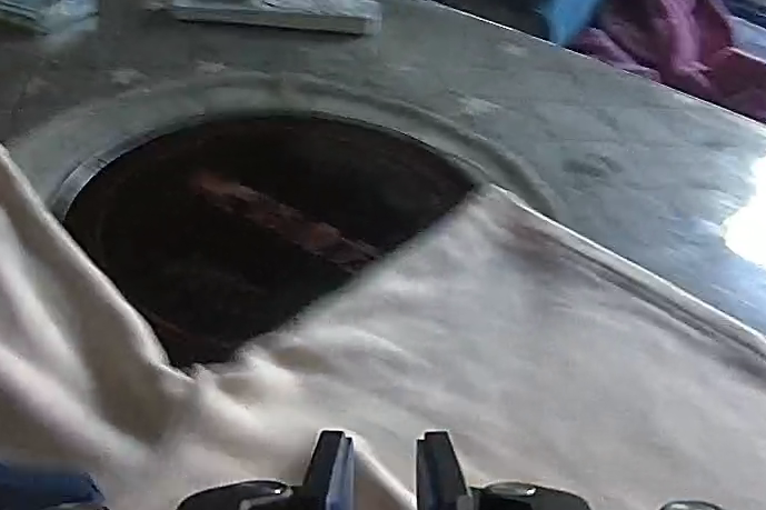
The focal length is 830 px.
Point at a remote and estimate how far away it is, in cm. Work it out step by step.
Position in the image: (272, 6)
Opposite edges: (167, 0), (380, 19)
Size in pixels = sqrt((380 - 167)^2 + (19 - 0)^2) = 214 px
Physical size: about 16.7 cm
Distance from the camera = focal length * physical size / size in pixels = 830 * 16.7 / 214 = 64.8 cm
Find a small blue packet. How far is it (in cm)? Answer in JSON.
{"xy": [45, 0], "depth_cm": 57.7}
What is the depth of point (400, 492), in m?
0.273
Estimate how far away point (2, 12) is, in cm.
57.0
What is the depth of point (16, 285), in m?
0.347
